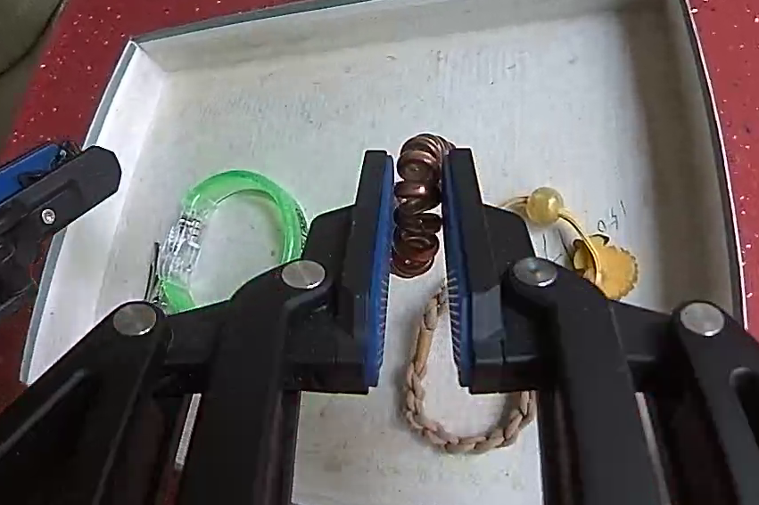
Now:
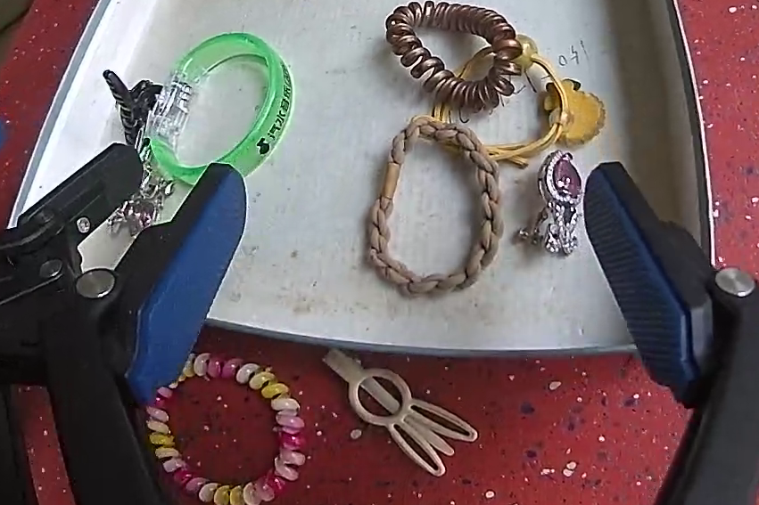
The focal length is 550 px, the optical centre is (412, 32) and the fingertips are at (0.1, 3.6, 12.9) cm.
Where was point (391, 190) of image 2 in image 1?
[424, 354]
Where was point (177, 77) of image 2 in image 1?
[186, 213]
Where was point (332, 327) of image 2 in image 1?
[364, 490]
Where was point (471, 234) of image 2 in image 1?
[508, 397]
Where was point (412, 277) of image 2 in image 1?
[450, 439]
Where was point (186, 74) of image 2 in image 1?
[194, 209]
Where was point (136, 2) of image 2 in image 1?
[136, 105]
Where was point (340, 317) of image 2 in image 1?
[372, 479]
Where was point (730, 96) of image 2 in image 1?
out of view
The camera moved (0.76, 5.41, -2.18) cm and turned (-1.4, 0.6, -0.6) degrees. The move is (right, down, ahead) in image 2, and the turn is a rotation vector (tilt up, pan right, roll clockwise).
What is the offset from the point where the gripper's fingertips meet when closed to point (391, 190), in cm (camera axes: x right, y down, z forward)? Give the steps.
In image 1: (424, 354)
Lens distortion: too large to triangulate
Estimated depth ≈ 18.7 cm
Right of the camera = (x - centre x) · depth / focal length = (391 - 412) · 18.7 / 550 = -0.7 cm
Down from the camera = (y - centre y) · depth / focal length = (190 - 32) · 18.7 / 550 = 5.4 cm
From the fingertips = (right, down, depth) - fingertips = (-0.7, 5.4, 18.7) - (0.1, 3.6, 12.9) = (-0.8, 1.8, 5.8) cm
Is that point where the fingertips would close? no
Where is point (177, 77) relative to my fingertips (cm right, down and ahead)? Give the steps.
In image 1: (186, 213)
Lens distortion: too large to triangulate
Estimated depth ≈ 25.2 cm
Right of the camera ≈ -11.5 cm
Down from the camera ≈ 2.2 cm
From the fingertips = (right, down, depth) - fingertips = (-11.5, 2.2, 25.2) - (0.1, 3.6, 12.9) = (-11.6, -1.4, 12.3) cm
Is that point where the fingertips would close? no
